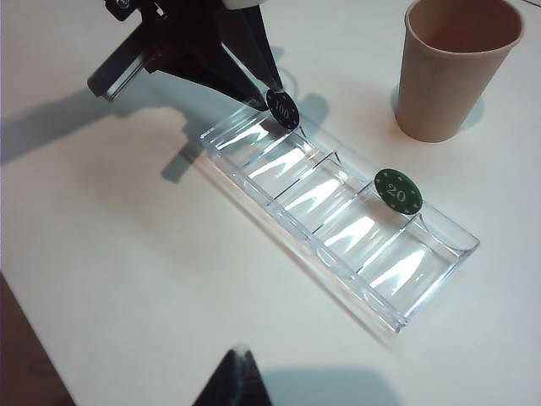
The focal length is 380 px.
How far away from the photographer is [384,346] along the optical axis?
240mm

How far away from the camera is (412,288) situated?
10.12 inches

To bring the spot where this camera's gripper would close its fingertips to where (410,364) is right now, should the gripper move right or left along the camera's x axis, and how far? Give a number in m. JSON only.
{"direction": "right", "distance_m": 0.090}

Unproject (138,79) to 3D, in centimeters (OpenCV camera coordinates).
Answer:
(-13.9, -12.4, 39.2)

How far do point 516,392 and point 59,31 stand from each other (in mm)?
546

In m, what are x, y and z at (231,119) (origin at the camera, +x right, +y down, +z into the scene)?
(-0.041, -0.075, 0.352)

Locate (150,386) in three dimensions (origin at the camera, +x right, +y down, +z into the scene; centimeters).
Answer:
(-7.7, 11.4, 23.8)

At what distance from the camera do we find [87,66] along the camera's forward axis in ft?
1.344

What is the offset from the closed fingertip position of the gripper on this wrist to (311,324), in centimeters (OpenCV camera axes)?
(3.2, 4.2, 15.4)

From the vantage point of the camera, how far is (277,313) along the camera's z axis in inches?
10.06

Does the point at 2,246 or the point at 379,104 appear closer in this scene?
the point at 2,246

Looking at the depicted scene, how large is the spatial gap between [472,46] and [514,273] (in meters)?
0.165

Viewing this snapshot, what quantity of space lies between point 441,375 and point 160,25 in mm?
261

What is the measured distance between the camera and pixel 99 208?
1.024ft

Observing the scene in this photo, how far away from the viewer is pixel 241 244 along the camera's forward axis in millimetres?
284

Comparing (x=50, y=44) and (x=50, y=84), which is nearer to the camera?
(x=50, y=84)

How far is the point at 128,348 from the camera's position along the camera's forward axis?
25.1 centimetres

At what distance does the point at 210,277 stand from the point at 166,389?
0.074m

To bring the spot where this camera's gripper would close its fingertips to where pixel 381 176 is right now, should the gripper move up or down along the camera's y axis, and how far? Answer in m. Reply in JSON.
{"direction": "up", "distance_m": 0.055}

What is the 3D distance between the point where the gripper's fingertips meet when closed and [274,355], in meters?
0.158

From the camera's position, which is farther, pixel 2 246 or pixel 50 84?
pixel 50 84

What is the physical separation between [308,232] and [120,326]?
0.144 m

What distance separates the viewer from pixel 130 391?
0.779 feet

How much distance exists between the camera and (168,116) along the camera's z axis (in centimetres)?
36.2

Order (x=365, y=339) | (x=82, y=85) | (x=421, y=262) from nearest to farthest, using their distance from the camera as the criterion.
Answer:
1. (x=365, y=339)
2. (x=421, y=262)
3. (x=82, y=85)

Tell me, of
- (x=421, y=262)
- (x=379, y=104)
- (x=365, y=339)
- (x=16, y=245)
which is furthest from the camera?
(x=379, y=104)

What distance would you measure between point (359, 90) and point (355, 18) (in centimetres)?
11.2
